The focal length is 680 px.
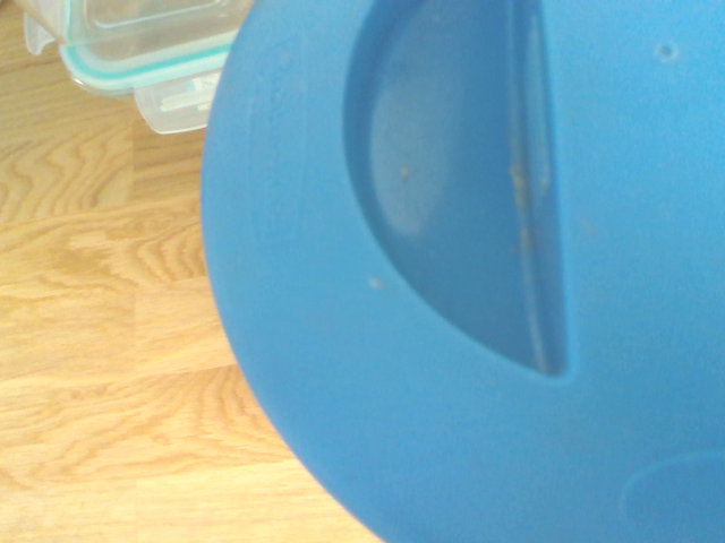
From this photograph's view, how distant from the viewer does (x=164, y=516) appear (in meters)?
0.34

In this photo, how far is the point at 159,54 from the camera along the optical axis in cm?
32.9

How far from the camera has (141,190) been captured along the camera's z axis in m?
0.39

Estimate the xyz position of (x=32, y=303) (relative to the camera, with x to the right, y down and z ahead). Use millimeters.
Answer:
(-183, 21, 383)

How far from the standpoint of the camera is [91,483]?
1.150ft

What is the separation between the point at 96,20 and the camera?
0.33m

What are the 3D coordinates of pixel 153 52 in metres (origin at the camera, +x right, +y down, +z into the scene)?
(-0.100, -0.102, 0.330)

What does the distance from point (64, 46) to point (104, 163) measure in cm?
8.2

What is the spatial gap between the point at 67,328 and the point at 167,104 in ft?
0.45

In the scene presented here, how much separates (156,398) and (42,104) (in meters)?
0.20

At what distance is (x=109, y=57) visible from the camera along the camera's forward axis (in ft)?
1.09

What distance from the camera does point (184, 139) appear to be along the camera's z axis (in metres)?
0.40

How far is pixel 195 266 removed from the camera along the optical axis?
373 millimetres

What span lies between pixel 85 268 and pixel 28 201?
58 millimetres
